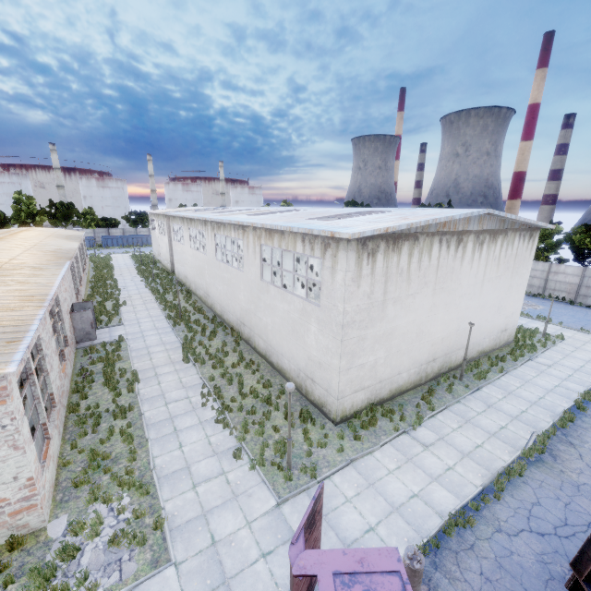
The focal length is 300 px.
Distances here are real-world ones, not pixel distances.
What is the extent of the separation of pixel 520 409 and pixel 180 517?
49.0 feet

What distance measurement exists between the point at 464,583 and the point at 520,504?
3.56 metres

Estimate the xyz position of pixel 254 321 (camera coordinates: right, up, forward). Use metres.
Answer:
(-2.57, -1.64, 18.45)

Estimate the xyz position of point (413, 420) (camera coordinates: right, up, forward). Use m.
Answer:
(5.19, -5.51, 13.02)

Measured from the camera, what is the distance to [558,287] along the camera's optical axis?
3166cm

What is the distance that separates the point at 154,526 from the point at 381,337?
33.1 feet

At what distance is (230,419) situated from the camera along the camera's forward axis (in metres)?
12.9

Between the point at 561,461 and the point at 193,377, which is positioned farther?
the point at 193,377

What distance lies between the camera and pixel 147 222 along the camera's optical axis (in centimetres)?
7525

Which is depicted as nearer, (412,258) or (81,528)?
(81,528)

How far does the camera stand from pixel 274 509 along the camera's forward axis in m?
9.07

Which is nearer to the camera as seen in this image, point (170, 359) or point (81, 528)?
point (81, 528)

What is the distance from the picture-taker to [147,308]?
1049 inches

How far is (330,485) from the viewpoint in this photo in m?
9.89

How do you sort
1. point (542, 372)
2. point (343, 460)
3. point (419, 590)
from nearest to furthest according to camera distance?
point (419, 590) → point (343, 460) → point (542, 372)

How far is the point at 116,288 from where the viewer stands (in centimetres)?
3195

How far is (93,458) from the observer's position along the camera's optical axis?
34.8 feet

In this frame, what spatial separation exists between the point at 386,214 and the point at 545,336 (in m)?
16.7

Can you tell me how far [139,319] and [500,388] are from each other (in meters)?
25.2

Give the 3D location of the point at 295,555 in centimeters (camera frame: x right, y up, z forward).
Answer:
(1, -451, 512)

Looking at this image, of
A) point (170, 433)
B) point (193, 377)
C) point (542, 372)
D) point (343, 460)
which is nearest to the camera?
point (343, 460)

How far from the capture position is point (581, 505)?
368 inches

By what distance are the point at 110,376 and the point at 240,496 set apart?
34.2 feet
